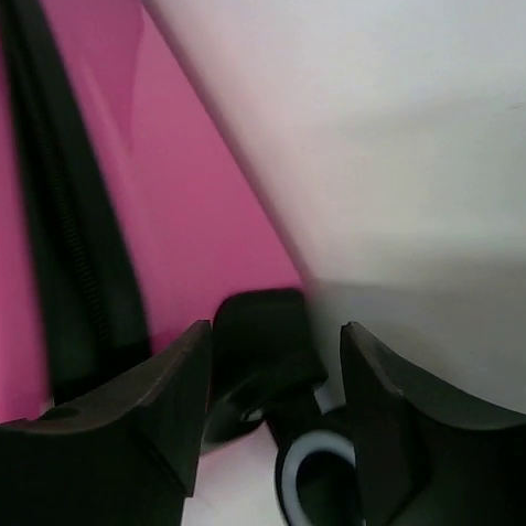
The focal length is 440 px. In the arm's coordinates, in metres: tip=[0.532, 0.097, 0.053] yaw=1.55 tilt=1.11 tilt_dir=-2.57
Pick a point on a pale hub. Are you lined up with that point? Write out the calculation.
Pale hub: pixel (309, 472)
Where the gripper would land, going straight down: (370, 315)
Offset right in the image ≈ -0.005 m
Offset up in the image ≈ -0.059 m
Image right, in the arm's axes = (cos(yaw), sin(yaw)) = (cos(1.55), sin(1.55)) = (0.021, 1.000)
Image up, in the arm's axes = (-sin(yaw), cos(yaw)) = (-1.000, 0.021)
Move = offset right × image right + offset up × image up = -0.005 × (0.021, 1.000) + (-0.059) × (-1.000, 0.021) = (0.059, -0.006) m
New position = tip + move = (0.532, 0.097) + (0.059, -0.006) = (0.591, 0.091) m
Distance to move = √(0.059² + (-0.006)²) = 0.059 m
Lined up (within 0.02 m)? 0.059 ≥ 0.02, so no
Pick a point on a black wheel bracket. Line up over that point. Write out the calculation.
Black wheel bracket: pixel (255, 321)
Where the gripper would land, going straight down: (370, 315)
Offset right in the image ≈ -0.029 m
Offset up in the image ≈ -0.002 m
Image right, in the arm's axes = (cos(yaw), sin(yaw)) = (cos(1.55), sin(1.55)) = (0.021, 1.000)
Image up, in the arm's axes = (-sin(yaw), cos(yaw)) = (-1.000, 0.021)
Move = offset right × image right + offset up × image up = -0.029 × (0.021, 1.000) + (-0.002) × (-1.000, 0.021) = (0.001, -0.029) m
New position = tip + move = (0.532, 0.097) + (0.001, -0.029) = (0.533, 0.068) m
Distance to move = √(0.001² + (-0.029)²) = 0.029 m
Lined up before moving (within 0.02 m)? 0.029 ≥ 0.02, so no
